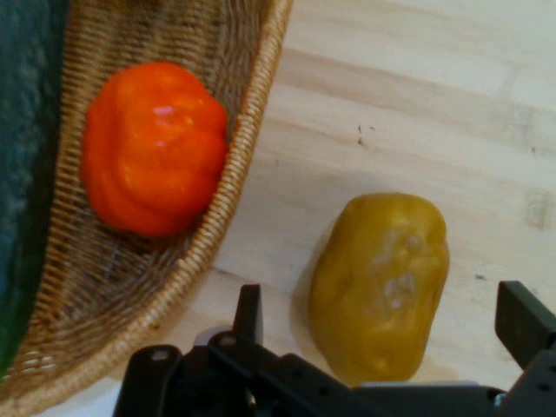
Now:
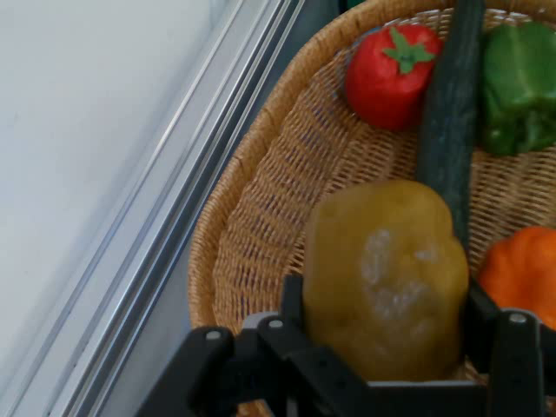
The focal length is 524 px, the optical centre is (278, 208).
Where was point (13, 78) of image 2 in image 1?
out of view
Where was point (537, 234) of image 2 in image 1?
[123, 73]
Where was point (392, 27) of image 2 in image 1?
out of view
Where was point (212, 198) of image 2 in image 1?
out of view
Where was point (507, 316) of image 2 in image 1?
on the gripper
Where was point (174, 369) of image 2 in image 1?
on the gripper
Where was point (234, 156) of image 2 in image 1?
out of view
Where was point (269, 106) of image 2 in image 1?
out of view
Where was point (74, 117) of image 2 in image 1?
out of view
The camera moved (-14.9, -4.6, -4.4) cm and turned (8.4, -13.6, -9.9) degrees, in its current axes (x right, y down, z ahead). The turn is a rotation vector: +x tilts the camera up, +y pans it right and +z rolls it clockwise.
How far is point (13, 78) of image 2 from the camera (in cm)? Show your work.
Match in image 1: out of view, so can't triangulate
Depth ≈ 40.6 cm
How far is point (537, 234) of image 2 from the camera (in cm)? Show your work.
Match in image 1: (123, 73)
Lens distortion: small
Corrected for the turn = (123, 73) rotated by (-8.4, 13.6, 9.9) degrees = (271, 143)
Parallax in x = 271 - 537 = -266 px
Pixels from centre = 271 - 278 = -7 px
Depth = (focal length · move right - pixels from centre · move ahead) / parallax = (524 · (-14.9) - (-7) · (-4.4)) / (-266) = (-7807.6 - 30.8) / (-266) = -7838.4 / (-266) = 29.5 cm
